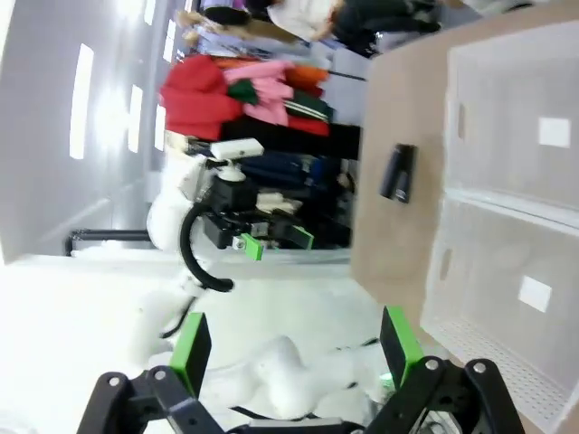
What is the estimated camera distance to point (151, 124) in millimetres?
5259

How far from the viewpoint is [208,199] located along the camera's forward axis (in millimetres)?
503

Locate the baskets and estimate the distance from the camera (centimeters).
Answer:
(507, 289), 38.9 centimeters

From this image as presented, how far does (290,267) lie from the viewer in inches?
80.81

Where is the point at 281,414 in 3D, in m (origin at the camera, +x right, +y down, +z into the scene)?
(-0.022, 0.451, 0.678)

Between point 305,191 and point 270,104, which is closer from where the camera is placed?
point 270,104

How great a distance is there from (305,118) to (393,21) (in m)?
0.744

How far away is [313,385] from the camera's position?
723 millimetres

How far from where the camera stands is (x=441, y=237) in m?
0.447

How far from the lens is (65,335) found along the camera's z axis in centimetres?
157.8

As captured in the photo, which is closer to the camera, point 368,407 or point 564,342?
point 564,342

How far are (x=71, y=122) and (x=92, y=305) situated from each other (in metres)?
1.789

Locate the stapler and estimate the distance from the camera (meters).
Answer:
(398,173), 0.619 meters

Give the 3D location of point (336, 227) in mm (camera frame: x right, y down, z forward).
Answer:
(359, 46, 2607)

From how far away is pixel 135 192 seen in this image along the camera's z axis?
4.632 metres

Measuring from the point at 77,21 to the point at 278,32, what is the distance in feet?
5.902

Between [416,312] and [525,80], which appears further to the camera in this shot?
[416,312]

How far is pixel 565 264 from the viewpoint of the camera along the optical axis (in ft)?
0.965

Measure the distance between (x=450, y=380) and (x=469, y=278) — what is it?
0.444 m
